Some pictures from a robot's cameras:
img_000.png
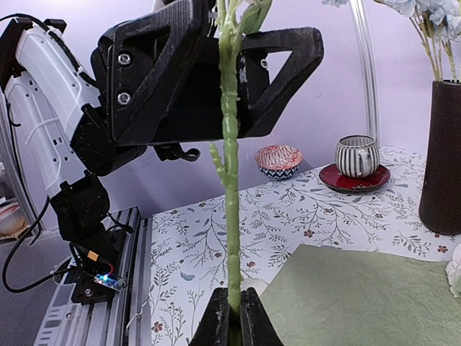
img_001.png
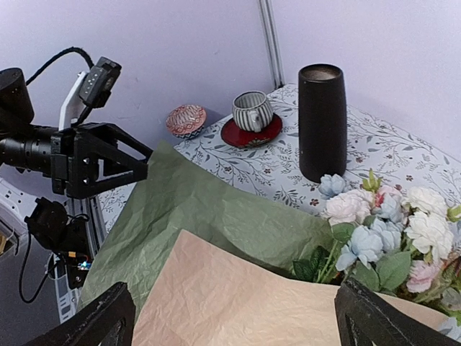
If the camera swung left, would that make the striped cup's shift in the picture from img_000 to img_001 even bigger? no
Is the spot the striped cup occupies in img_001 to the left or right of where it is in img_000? left
